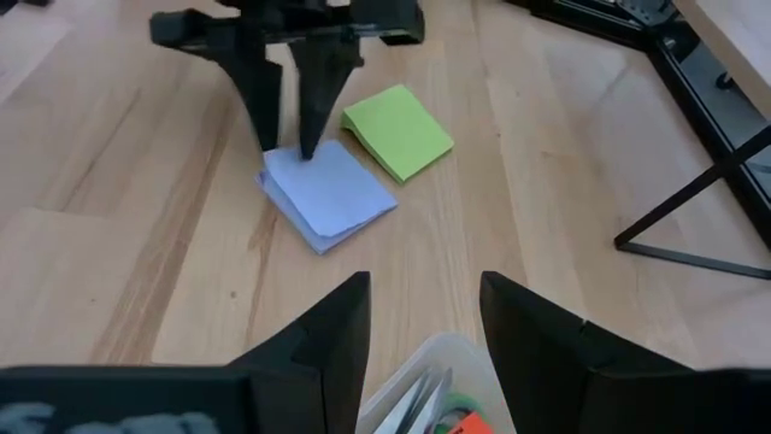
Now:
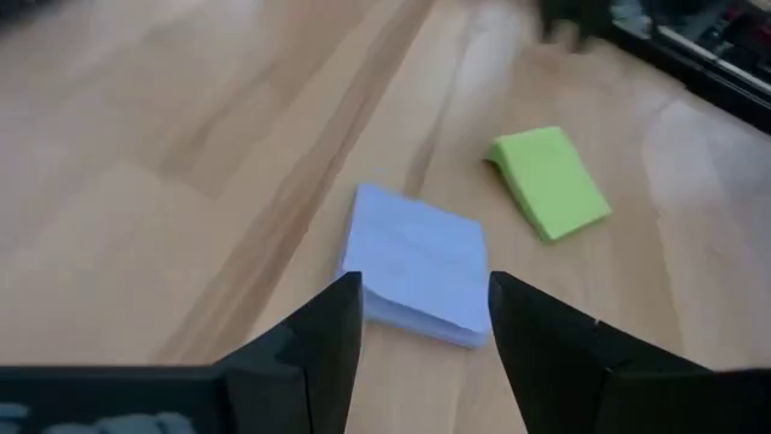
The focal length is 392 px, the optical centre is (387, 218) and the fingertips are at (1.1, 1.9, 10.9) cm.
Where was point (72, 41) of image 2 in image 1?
out of view
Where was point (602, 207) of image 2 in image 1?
[447, 143]
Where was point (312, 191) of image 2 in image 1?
[194, 195]
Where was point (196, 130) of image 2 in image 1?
[83, 166]
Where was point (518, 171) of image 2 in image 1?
[366, 135]
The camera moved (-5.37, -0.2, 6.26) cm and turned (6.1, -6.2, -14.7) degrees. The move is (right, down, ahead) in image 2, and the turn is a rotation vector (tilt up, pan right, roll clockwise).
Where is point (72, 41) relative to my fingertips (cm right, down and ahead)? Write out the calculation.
In image 1: out of view, so can't triangulate
Estimated depth: about 21.0 cm
Right of the camera: about -17.1 cm
Down from the camera: about -9.6 cm
From the fingertips = (right, down, depth) - fingertips = (-17.1, -9.6, 21.0) - (1.1, 1.9, 10.9) = (-18.2, -11.5, 10.1) cm
Between the fingers? no
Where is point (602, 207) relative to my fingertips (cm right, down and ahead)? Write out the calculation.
In image 1: (447, 143)
Lens distortion: small
Corrected for the turn = (447, 143) rotated by (-6.1, 6.2, 14.7) degrees = (502, 207)
Parallax in x = 502 - 602 = -100 px
Pixels from centre = 502 - 387 = 115 px
Depth = (focal length * move right - pixels from centre * move ahead) / parallax = (392 * (-5.37) - 115 * 6.26) / (-100) = (-2105.04 - 719.9) / (-100) = -2824.94 / (-100) = 28.2 cm
Right of the camera = (x - centre x) * depth / focal length = (602 - 387) * 28.2 / 392 = 15.5 cm
Down from the camera = (y - centre y) * depth / focal length = (207 - 218) * 28.2 / 392 = -0.8 cm
From the fingertips = (right, down, depth) - fingertips = (15.5, -0.8, 28.2) - (1.1, 1.9, 10.9) = (14.4, -2.7, 17.3) cm
Between the fingers? no
